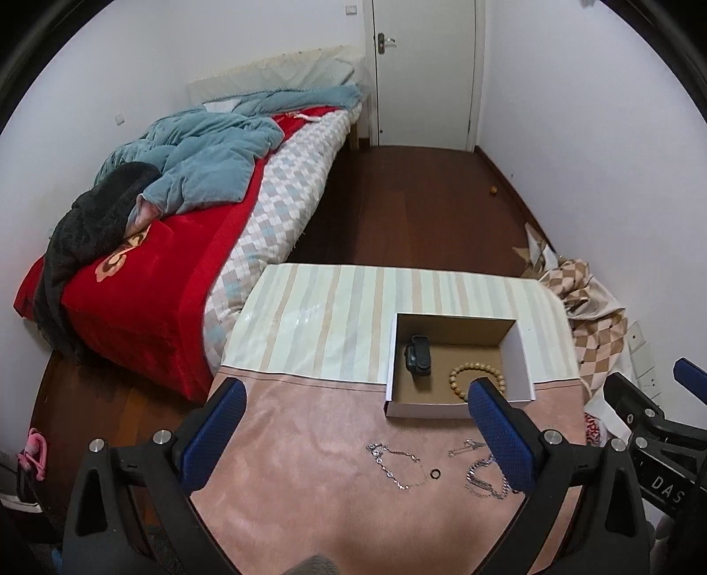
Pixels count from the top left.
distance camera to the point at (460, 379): 13.6 in
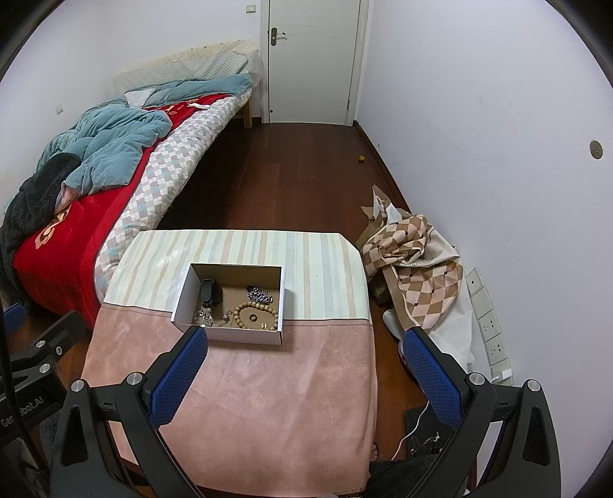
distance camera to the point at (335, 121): 82.2 in
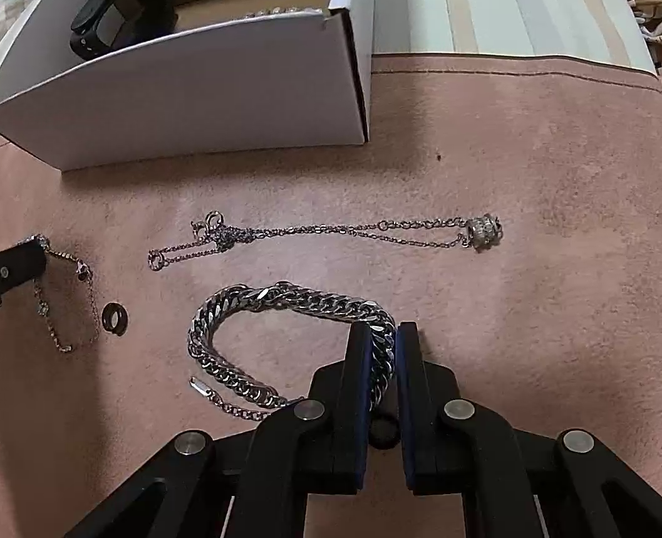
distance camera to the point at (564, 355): 4.6 in
